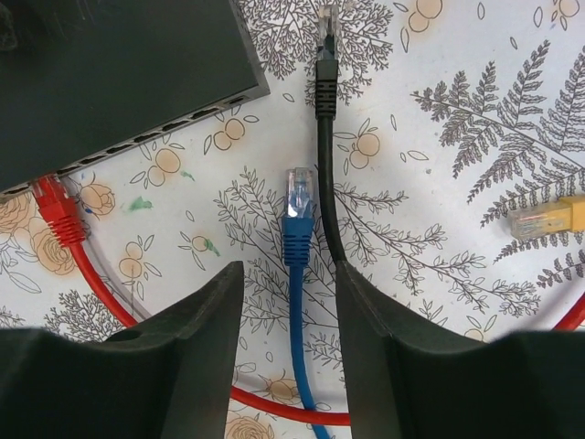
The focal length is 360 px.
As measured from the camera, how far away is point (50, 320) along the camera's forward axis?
20.2 cm

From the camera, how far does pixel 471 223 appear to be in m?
0.160

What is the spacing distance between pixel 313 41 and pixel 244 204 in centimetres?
7.8

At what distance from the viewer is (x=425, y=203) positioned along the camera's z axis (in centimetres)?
16.1

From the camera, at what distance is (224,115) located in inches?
6.47

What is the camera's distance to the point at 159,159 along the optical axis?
17.3cm

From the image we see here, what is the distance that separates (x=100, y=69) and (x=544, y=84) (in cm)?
18.0

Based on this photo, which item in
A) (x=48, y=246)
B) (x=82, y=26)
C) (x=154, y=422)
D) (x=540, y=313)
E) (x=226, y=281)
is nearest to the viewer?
(x=154, y=422)

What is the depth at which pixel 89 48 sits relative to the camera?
0.462ft

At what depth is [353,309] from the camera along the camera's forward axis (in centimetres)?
9.8

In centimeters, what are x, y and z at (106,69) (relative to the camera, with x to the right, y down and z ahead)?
(-7.4, -6.2, 14.2)

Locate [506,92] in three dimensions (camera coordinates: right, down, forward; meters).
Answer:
(0.088, -0.054, 0.147)

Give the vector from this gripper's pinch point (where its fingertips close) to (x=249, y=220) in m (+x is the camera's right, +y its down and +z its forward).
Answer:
(-0.019, -0.020, 0.024)

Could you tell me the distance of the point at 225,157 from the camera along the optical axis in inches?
6.63

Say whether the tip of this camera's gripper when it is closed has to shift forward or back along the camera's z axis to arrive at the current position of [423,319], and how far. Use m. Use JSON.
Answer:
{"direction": "back", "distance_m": 0.062}

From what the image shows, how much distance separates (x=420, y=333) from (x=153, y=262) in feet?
0.485

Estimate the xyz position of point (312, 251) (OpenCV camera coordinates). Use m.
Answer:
(0.009, 0.013, 0.173)

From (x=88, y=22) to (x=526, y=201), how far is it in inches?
7.67

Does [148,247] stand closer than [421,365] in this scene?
No

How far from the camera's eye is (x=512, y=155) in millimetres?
152

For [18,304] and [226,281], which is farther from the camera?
[18,304]

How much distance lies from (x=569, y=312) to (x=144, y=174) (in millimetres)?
207

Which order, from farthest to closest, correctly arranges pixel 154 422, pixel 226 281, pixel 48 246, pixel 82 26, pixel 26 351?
1. pixel 48 246
2. pixel 82 26
3. pixel 226 281
4. pixel 154 422
5. pixel 26 351

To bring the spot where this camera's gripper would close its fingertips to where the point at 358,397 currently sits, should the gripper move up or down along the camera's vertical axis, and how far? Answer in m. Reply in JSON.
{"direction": "down", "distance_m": 0.025}

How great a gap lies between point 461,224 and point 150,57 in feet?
0.485

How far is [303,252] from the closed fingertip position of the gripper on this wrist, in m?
0.015
